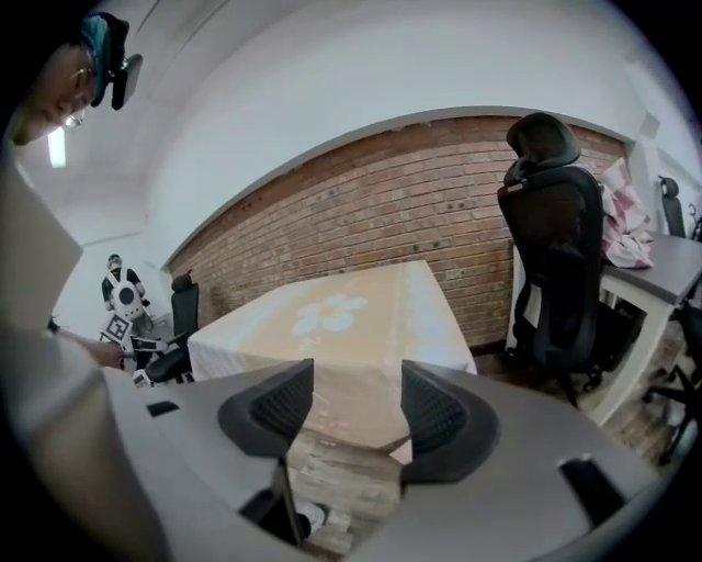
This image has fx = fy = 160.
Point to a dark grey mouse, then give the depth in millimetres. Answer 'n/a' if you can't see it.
n/a

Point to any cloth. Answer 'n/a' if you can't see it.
x=361, y=313

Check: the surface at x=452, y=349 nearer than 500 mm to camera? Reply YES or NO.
YES

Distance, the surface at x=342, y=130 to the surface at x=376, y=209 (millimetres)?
444

